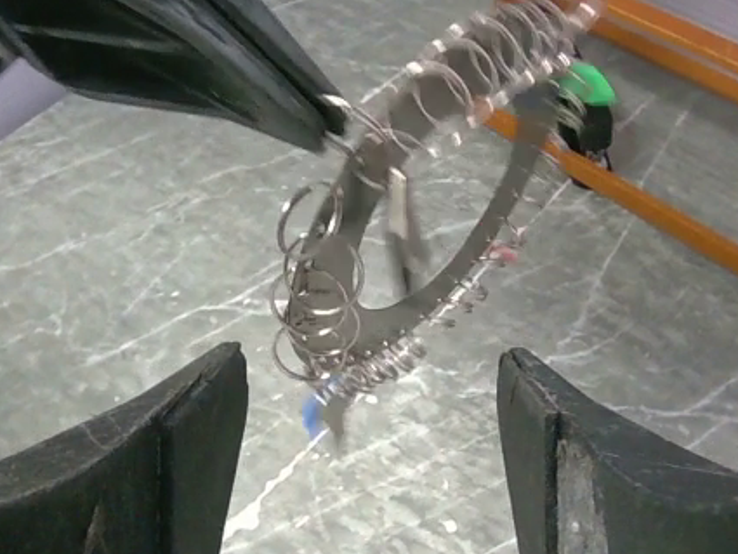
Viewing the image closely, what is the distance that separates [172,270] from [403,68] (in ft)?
1.05

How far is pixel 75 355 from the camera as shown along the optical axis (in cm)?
58.9

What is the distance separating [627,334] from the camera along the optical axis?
0.53m

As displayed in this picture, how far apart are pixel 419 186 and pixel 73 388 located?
346 millimetres

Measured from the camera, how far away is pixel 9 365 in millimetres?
593

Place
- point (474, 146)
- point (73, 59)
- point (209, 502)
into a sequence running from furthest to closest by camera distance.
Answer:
point (474, 146) > point (73, 59) > point (209, 502)

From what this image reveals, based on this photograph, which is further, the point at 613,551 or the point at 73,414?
the point at 73,414

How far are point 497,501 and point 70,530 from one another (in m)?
0.44

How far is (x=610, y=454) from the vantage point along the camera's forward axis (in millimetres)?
82

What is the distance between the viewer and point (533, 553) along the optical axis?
108 mm

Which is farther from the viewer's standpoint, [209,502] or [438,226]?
[438,226]

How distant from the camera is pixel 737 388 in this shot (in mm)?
494

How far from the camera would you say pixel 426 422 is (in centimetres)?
51.4

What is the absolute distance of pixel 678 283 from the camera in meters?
0.55

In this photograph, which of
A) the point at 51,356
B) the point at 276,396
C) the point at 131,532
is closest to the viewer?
the point at 131,532

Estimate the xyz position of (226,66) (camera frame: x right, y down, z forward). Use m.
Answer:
(-0.032, -0.047, 0.154)

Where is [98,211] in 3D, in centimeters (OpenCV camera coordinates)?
(-26.3, -6.4, 67.4)

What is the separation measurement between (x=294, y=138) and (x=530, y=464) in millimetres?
99

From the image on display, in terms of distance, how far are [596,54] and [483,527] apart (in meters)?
0.49

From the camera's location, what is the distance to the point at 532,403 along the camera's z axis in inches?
4.48

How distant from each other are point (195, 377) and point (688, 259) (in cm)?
52.4

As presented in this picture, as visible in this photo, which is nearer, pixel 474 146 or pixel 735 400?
pixel 735 400

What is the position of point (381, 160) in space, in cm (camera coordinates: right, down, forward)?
(0.3, -3.0, 17.5)
